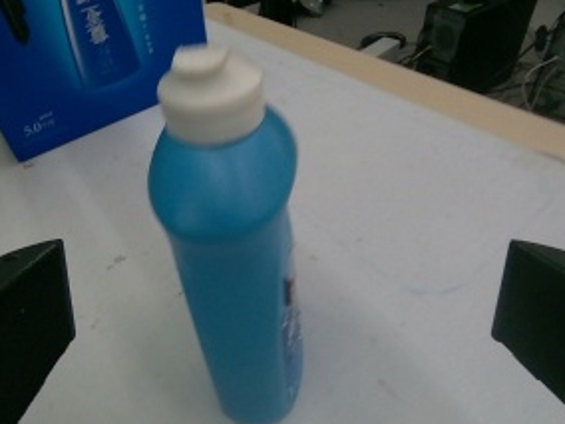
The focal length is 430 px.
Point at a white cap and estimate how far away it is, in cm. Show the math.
Location: (211, 84)
Edge pixels: (158, 95), (261, 95)
Size in the image = 261 - 158 = 103 px
Actual size ≈ 3.2 cm
Depth = focal length * actual size / size in the image = 430 * 3.2 / 103 = 13.4 cm
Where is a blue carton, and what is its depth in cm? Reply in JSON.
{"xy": [62, 52], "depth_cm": 41.8}
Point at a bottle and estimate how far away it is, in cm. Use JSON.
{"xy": [223, 158], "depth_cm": 13.5}
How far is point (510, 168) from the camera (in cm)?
36.7
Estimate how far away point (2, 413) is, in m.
0.070
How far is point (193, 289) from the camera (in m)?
0.165
